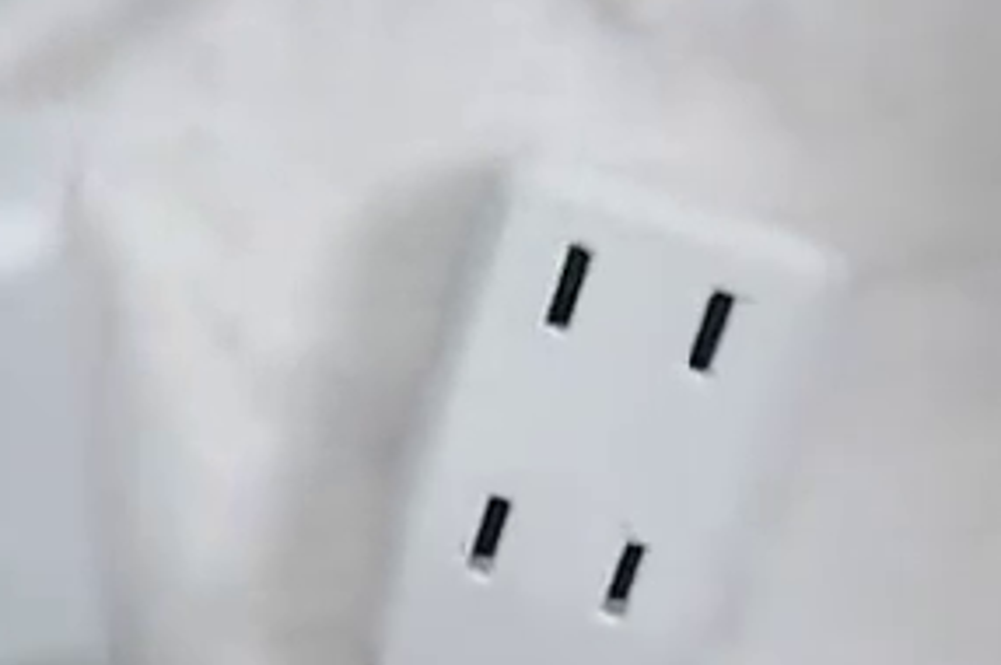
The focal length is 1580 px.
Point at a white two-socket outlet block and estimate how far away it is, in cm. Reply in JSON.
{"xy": [596, 474], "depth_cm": 13.5}
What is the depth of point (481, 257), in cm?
13.6
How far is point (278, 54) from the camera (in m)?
0.15
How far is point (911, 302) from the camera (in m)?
0.15
